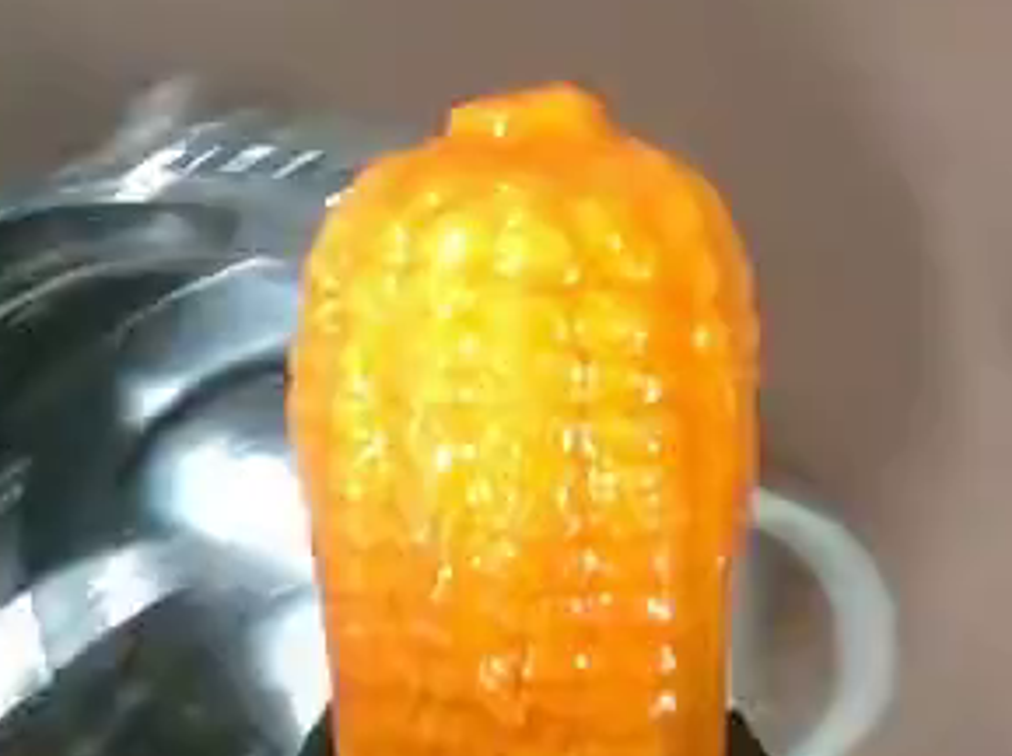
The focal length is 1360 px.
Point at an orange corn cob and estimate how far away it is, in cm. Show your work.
Location: (530, 337)
Opposite edges: (327, 602), (723, 602)
Size in the image = 723 − 327 = 396 px
Actual size ≈ 3.4 cm
Distance from the camera = focal length × actual size / size in the image = 1360 × 3.4 / 396 = 11.7 cm
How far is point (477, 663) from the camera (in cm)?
11.3
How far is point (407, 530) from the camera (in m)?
0.11
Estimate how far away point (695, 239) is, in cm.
12.0
